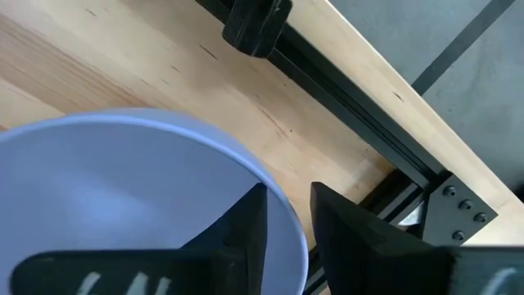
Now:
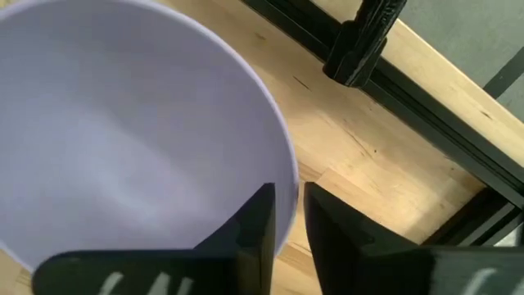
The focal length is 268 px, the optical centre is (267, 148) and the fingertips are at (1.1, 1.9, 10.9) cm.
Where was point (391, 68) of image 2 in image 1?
[301, 39]
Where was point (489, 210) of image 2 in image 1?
[396, 190]
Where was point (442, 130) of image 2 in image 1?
[355, 110]
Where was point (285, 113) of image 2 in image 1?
[190, 86]
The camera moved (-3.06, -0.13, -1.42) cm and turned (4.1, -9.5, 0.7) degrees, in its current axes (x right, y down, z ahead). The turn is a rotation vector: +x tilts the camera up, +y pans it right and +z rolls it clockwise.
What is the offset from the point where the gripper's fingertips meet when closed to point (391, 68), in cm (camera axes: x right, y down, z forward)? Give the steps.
In image 1: (301, 39)
Lens distortion: small
With the camera's turn undone = (301, 39) rotated by (-4.1, 9.5, -0.7) degrees = (345, 57)
Parallax in x = 345 - 391 = -46 px
Pixels from centre = 345 - 267 = 78 px
Depth = (focal length * move right - pixels from centre * move ahead) / parallax = (268 * (-3.06) - 78 * (-1.42)) / (-46) = (-820.08 - (-110.76)) / (-46) = -709.32 / (-46) = 15.4 cm
Right of the camera = (x - centre x) * depth / focal length = (391 - 267) * 15.4 / 268 = 7.1 cm
Down from the camera = (y - centre y) * depth / focal length = (68 - 148) * 15.4 / 268 = -4.6 cm
Offset = (right, down, depth) - fingertips = (7.1, -4.6, 15.4) - (1.1, 1.9, 10.9) = (6.0, -6.5, 4.5) cm
If I closed now, would that point be between the fingertips? no
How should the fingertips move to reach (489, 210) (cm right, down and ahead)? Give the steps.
In image 1: (396, 190)
Lens distortion: small
With the camera's turn undone = (396, 190) rotated by (-4.1, 9.5, -0.7) degrees = (459, 213)
Parallax in x = 459 - 489 = -30 px
Pixels from centre = 459 - 267 = 192 px
Depth = (focal length * move right - pixels from centre * move ahead) / parallax = (268 * (-3.06) - 192 * (-1.42)) / (-30) = (-820.08 - (-272.64)) / (-30) = -547.44 / (-30) = 18.2 cm
Right of the camera ~ 15.3 cm
Down from the camera ~ 4.3 cm
Offset = (right, down, depth) - fingertips = (15.3, 4.3, 18.2) - (1.1, 1.9, 10.9) = (14.2, 2.4, 7.3) cm
If I closed now, would that point be between the fingertips? no
